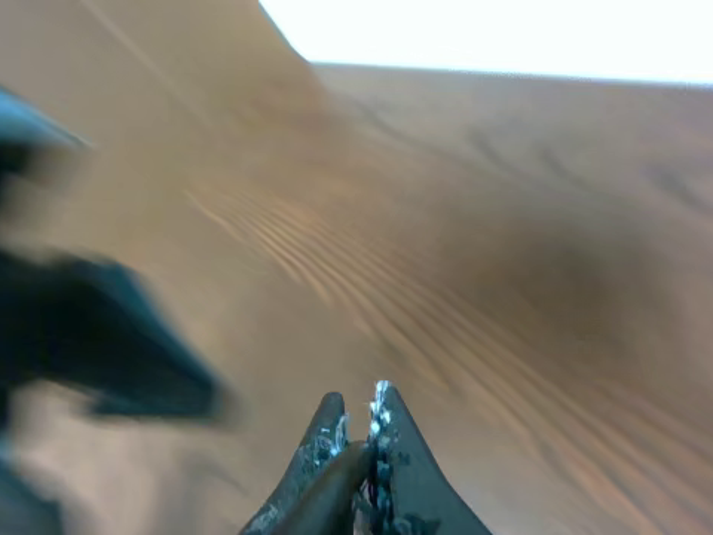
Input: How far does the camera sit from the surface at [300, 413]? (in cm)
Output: Approx. 45 centimetres
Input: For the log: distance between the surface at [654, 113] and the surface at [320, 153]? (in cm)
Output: Approx. 41 centimetres
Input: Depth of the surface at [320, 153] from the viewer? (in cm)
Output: Approx. 68 centimetres
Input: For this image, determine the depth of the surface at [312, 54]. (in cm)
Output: Approx. 86 centimetres
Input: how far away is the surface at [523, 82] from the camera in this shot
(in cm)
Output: Approx. 53 centimetres
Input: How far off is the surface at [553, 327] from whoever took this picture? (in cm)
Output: Approx. 37 centimetres
